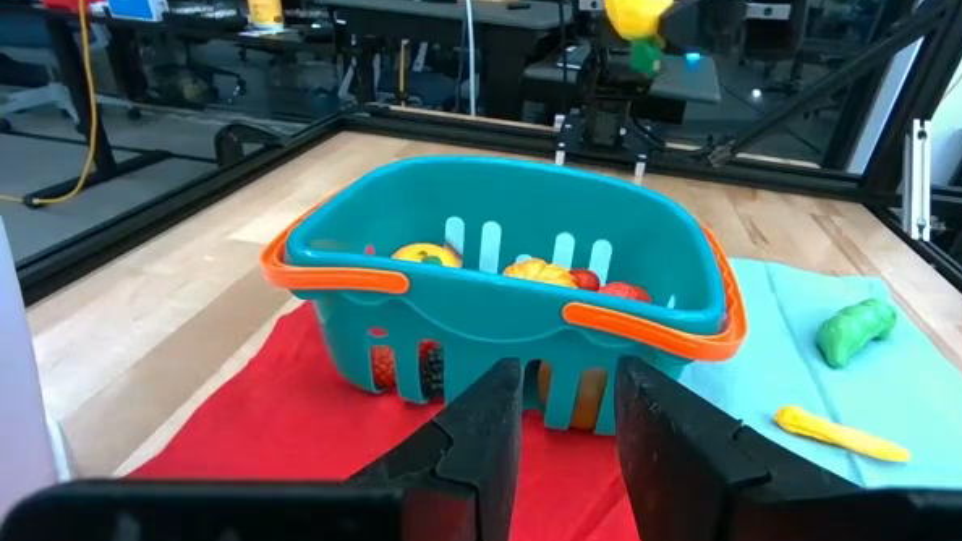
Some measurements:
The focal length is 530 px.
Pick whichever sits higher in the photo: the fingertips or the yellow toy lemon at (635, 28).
the yellow toy lemon at (635, 28)
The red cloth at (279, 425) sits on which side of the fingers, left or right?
left
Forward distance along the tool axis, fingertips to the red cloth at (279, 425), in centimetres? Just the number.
13.6
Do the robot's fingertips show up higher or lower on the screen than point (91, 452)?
higher
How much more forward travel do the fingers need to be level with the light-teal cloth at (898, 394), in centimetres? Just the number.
20.9
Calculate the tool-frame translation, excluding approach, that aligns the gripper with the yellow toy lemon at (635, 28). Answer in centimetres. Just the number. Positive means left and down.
-6.8, -10.5
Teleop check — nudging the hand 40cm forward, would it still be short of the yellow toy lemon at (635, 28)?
nope
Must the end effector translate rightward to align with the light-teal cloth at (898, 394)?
yep
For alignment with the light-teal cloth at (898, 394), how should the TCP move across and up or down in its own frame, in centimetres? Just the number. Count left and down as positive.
-24.1, 12.8
